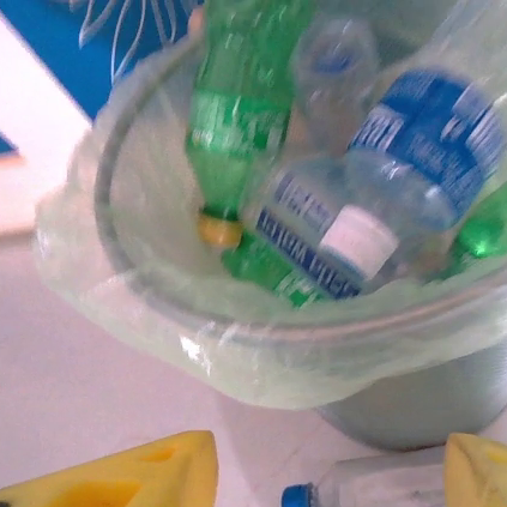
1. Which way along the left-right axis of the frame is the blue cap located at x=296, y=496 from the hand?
left
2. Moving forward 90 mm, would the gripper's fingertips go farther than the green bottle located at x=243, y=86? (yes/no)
no
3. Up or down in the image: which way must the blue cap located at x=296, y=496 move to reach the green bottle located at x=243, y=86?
up
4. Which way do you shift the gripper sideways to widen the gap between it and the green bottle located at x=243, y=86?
right
